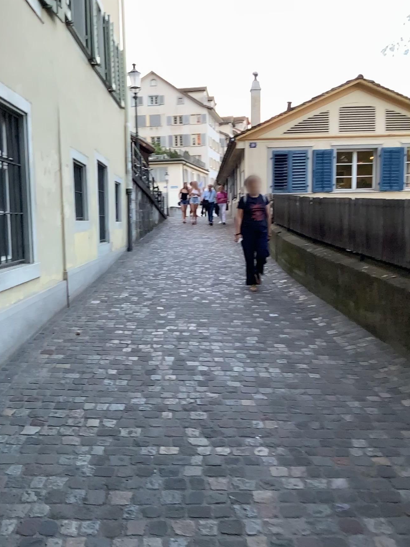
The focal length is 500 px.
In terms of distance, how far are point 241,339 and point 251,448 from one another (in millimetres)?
1974

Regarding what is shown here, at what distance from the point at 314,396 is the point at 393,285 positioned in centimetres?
140

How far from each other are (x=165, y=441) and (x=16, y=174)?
2.92m

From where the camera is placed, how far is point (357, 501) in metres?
2.33

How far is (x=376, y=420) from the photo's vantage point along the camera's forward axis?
313 cm

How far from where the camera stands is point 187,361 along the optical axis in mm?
4075

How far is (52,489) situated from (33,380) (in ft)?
4.40

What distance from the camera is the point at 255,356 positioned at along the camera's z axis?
4.26 meters

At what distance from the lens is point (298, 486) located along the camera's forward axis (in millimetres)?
2424

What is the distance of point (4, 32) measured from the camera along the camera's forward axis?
419cm

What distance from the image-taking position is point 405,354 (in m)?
4.08

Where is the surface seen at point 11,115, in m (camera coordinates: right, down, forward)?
(-1.72, -1.41, 4.44)

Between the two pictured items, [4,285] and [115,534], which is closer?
[115,534]

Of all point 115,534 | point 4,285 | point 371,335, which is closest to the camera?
point 115,534

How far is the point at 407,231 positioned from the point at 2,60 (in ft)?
12.1

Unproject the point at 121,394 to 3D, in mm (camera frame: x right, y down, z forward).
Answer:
(-560, 804, 3382)

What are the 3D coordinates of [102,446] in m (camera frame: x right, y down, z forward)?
(-0.55, 0.92, 2.71)

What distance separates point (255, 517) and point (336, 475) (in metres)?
0.54

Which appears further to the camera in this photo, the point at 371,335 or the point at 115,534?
the point at 371,335

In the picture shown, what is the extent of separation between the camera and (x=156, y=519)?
2168 mm

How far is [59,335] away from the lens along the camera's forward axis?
15.0 ft

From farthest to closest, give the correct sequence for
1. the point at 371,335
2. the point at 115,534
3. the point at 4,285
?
the point at 371,335 > the point at 4,285 > the point at 115,534
